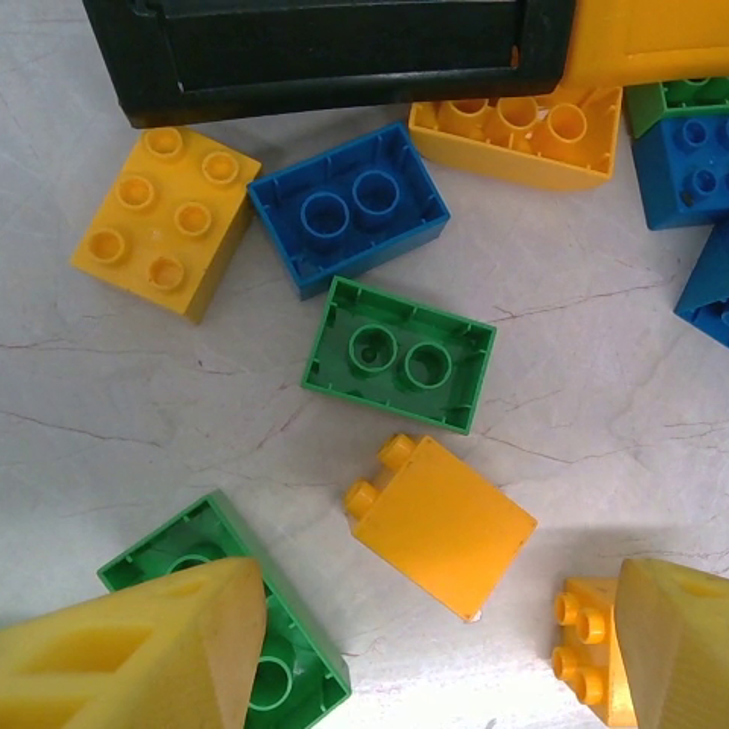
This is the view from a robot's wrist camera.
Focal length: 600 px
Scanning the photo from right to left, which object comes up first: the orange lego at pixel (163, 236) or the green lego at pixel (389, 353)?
the green lego
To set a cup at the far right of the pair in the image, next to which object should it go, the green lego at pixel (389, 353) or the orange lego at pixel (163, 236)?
the green lego
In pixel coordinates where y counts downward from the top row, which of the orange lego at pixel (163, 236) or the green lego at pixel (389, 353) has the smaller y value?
the orange lego
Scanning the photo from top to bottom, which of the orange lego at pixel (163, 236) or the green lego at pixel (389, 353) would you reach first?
the orange lego
